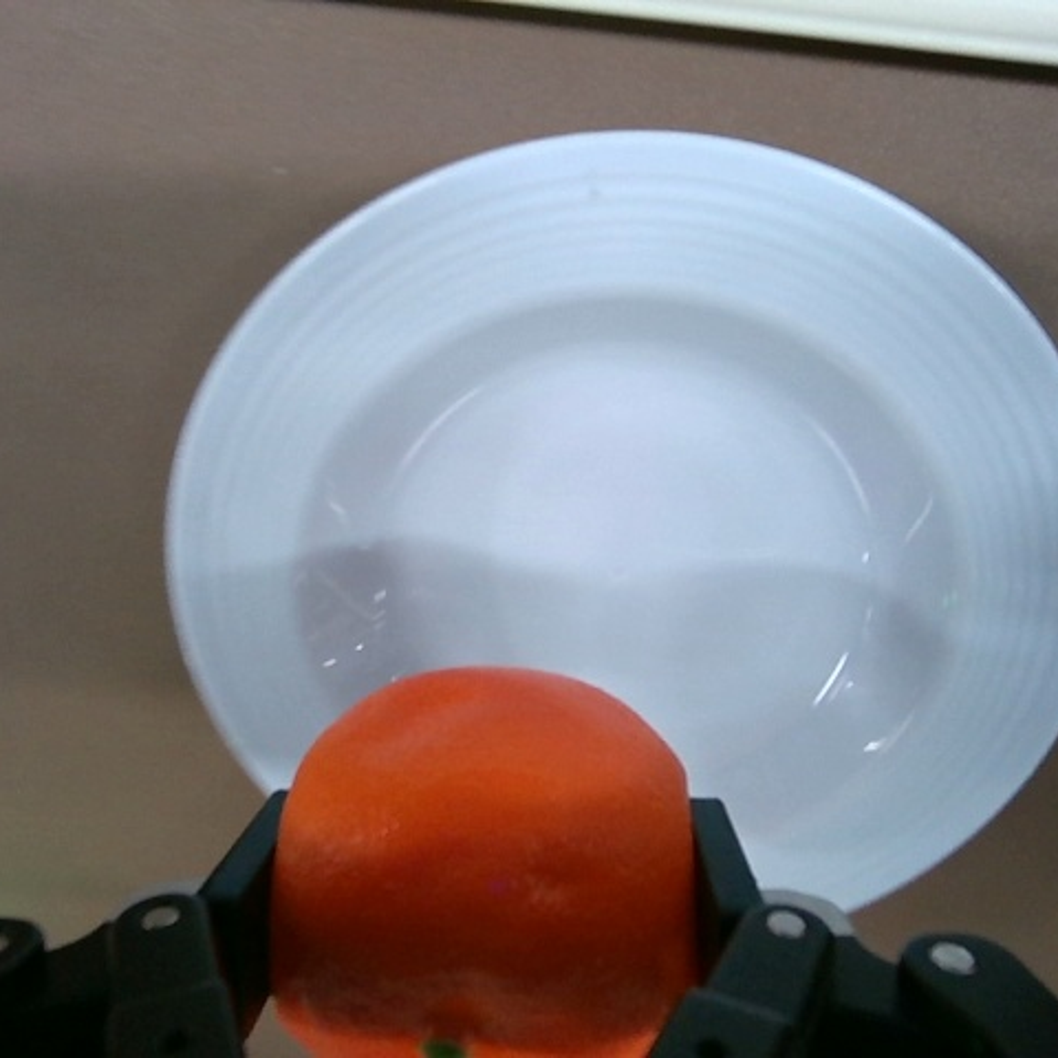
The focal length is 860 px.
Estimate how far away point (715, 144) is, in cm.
15.5
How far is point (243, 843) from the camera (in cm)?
13.4
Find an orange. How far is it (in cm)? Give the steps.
Location: (483, 898)
Edges: (274, 862), (691, 862)
Size in the image = 691 − 274 = 417 px
Real size ≈ 6.3 cm
Depth = focal length × real size ÷ size in the image = 860 × 6.3 ÷ 417 = 13.0 cm
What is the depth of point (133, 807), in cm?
28.1
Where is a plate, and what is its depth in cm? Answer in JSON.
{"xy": [660, 417], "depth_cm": 19.9}
